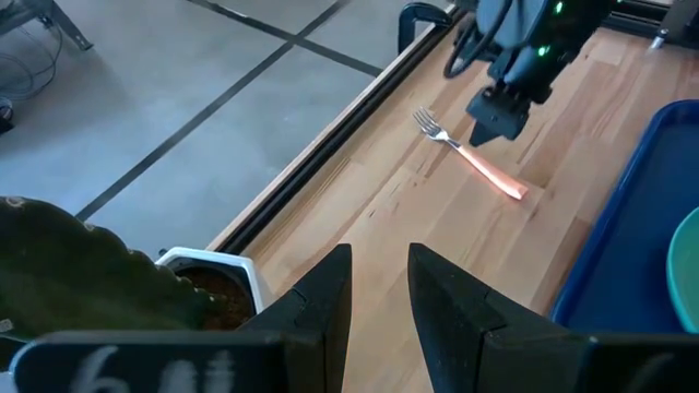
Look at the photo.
**Question:** What left-right shift would put the TCP in line with the fork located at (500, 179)?
**Answer:** For the fork: 18.8cm right.

**Question:** how far in front of the tool tip is the potted cactus, along the approach
**Answer:** The potted cactus: 4.4cm.

**Question:** Say whether I should move up or down, in my camera's view, to point at the potted cactus.
**Answer:** Nudge it down.

**Question:** Left or right of the claw is the potted cactus?
**Answer:** My answer: left.

**Question:** how far ahead of the gripper tips is the fork along its axis
**Answer:** Around 35.7cm to go.

